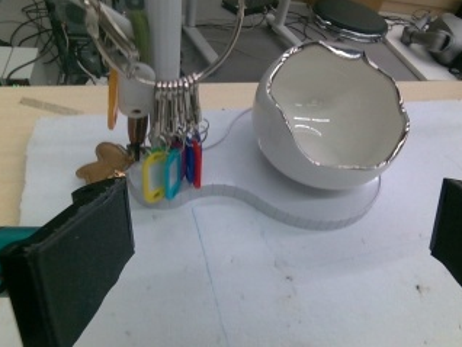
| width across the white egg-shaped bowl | 5.0 inches |
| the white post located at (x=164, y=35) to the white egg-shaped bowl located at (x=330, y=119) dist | 7.8 inches |
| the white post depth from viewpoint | 7.1 inches |
